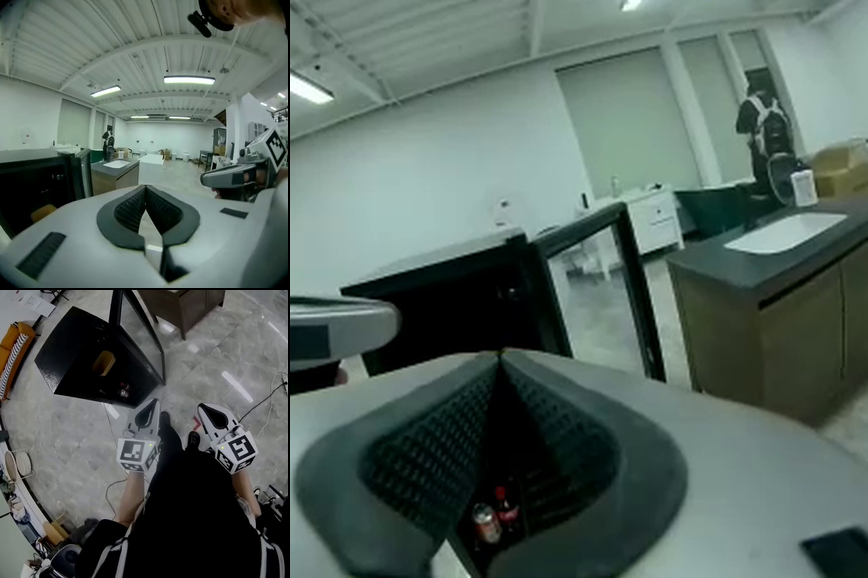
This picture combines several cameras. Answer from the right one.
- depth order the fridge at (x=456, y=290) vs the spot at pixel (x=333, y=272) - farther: the spot at pixel (x=333, y=272)
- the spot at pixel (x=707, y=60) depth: 3.77 m
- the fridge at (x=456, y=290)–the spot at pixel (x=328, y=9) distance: 2.51 m
